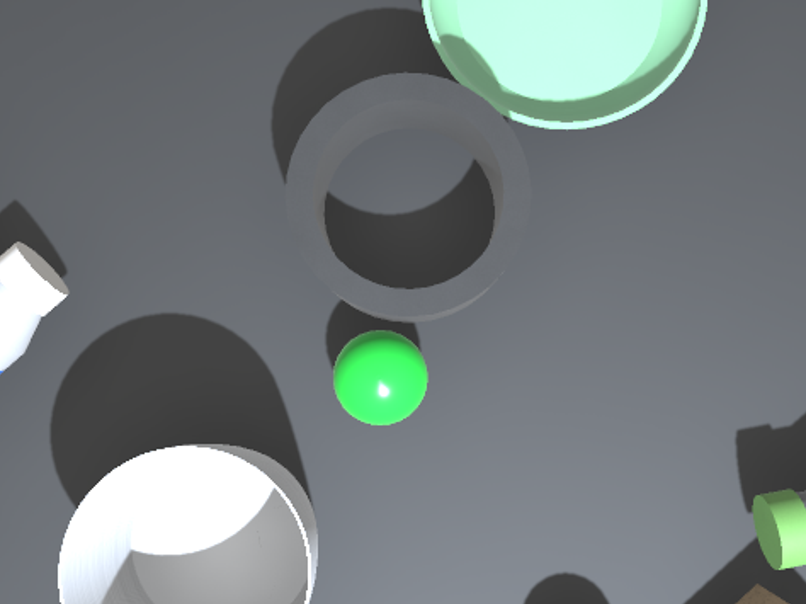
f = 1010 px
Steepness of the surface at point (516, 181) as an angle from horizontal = 0 deg
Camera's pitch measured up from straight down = 4 deg
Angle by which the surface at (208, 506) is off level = 0 deg
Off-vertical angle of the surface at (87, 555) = 3 deg
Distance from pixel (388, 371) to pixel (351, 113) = 4.1 inches
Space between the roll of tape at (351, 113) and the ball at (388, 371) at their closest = 0.2 inches
